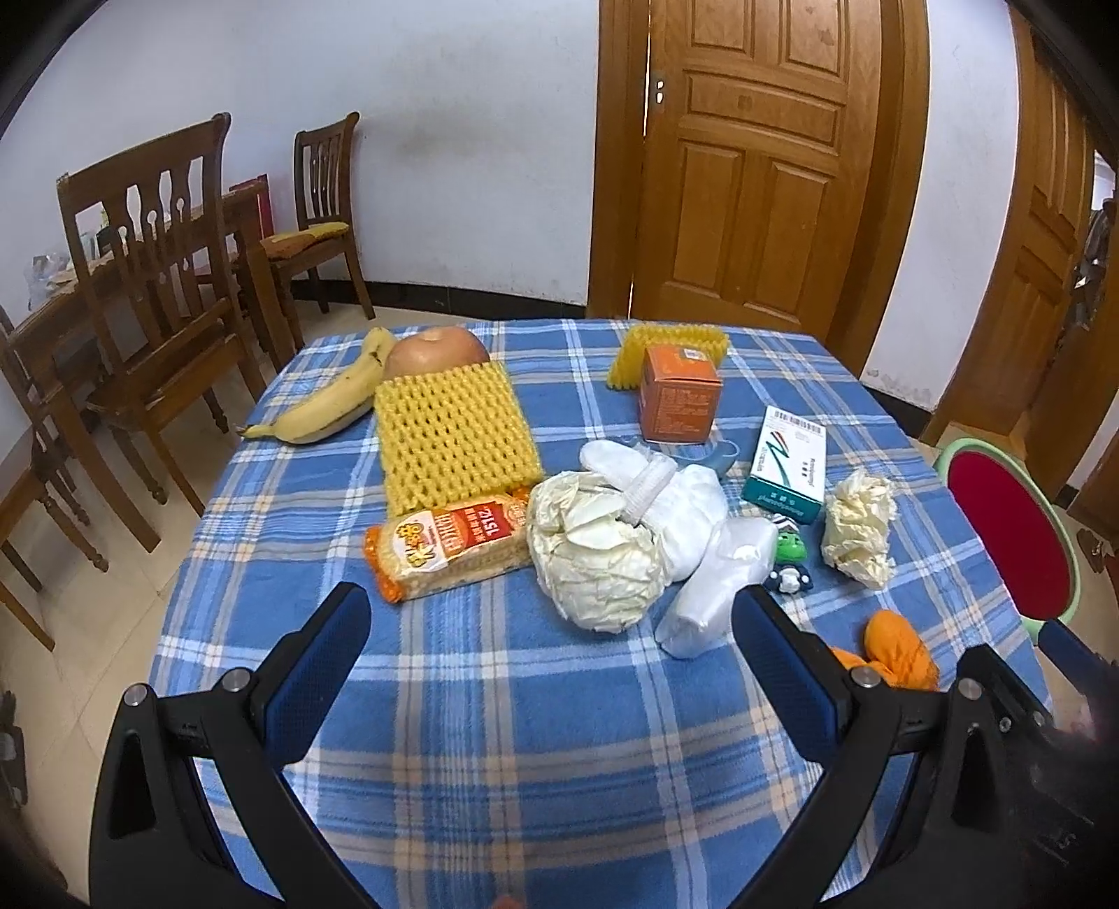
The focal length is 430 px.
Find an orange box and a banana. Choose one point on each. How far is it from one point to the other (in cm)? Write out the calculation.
Orange box: at (682, 386), depth ≈ 24.9 cm
Banana: at (340, 402), depth ≈ 26.3 cm
Gap across the image ≈ 22.1 cm
Depth gap = 26.3 - 24.9 = 1.4 cm
Distance = √(gap across the image² + depth gap²) = √(22.1² + 1.4²) = 22.1 cm
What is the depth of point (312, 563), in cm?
20.2
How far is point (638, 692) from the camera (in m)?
0.16
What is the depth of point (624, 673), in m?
0.17
